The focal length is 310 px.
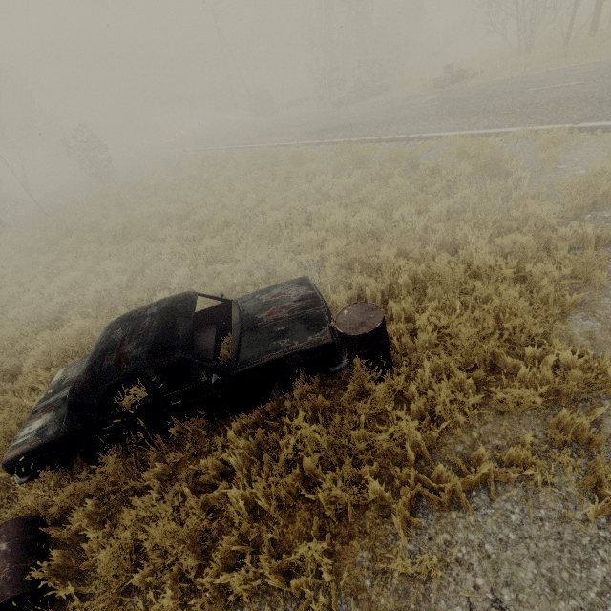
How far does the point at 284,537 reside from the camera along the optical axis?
286 centimetres

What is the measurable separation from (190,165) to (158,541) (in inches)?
852

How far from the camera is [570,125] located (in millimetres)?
7434

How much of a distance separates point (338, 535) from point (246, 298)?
10.1 ft

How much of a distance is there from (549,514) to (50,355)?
773 cm

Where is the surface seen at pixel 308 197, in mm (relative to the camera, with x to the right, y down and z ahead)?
(95, -3065, 8641)

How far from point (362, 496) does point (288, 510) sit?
29.2 inches

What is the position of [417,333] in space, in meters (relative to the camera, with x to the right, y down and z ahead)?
(1.57, 0.39, 4.28)

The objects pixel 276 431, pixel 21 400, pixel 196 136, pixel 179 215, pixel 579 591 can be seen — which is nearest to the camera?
pixel 579 591

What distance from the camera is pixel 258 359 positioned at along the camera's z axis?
3502 millimetres

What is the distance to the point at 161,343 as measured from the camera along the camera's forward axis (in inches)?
134

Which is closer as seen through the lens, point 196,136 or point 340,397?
point 340,397

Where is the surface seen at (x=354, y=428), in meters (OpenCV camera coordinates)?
(0.56, 1.40, 3.48)

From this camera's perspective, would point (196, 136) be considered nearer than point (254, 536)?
No

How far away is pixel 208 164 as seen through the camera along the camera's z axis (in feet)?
60.2

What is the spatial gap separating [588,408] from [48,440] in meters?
5.76

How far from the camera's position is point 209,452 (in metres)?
3.79

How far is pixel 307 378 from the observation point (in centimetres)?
369

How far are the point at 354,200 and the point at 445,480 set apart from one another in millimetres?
6882

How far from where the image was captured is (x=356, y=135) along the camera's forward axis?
1350 centimetres

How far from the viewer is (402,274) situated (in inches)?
191

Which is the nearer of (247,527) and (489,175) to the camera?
(247,527)

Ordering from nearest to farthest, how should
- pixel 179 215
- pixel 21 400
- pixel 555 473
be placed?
1. pixel 555 473
2. pixel 21 400
3. pixel 179 215
